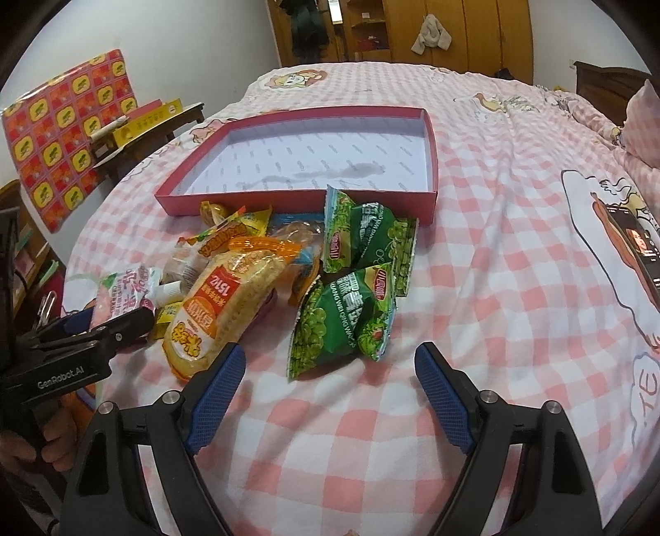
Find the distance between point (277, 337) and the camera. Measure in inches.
Roughly 5.9 in from the viewpoint.
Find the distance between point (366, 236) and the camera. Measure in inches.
Roughly 5.9 in from the viewpoint.
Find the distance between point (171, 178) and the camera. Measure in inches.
Roughly 9.5 in from the viewpoint.
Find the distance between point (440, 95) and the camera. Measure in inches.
Roughly 21.4 in from the viewpoint.
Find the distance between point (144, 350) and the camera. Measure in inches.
Roughly 5.9 in from the viewpoint.
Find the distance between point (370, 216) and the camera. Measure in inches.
Roughly 5.9 in from the viewpoint.
